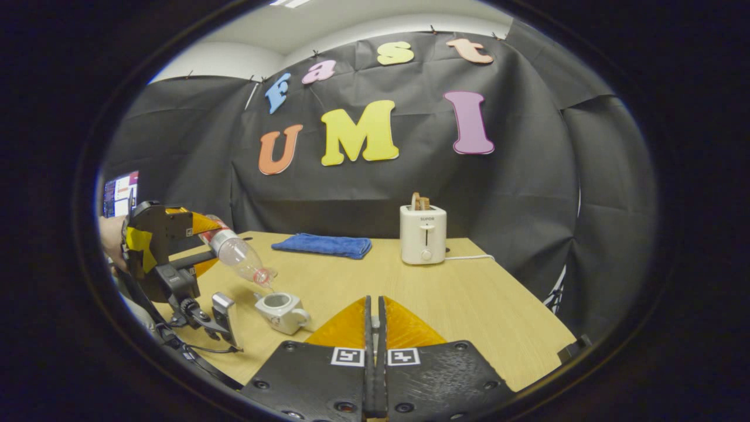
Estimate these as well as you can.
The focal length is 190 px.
- How far should the folded blue towel seen at (x=321, y=245) move left/right, up/down and forward/back, in the camera's frame, to reach where the white toaster seen at (x=423, y=233) is?
- Right: 12.7 in, up: 2.1 in, back: 6.9 in
- Look at the white toaster: is the white teapot to its left or its right in the photo?
- Left
- Can you confirm whether the white toaster is wider than 3.5 in? Reply YES or NO.
- YES
- Which way, up or down in the image, would the white toaster have to slide to end up at the white teapot?
- Down
- In camera depth, does carrying the white toaster to the white teapot take it farther from the lens or closer to the lens?
- Closer
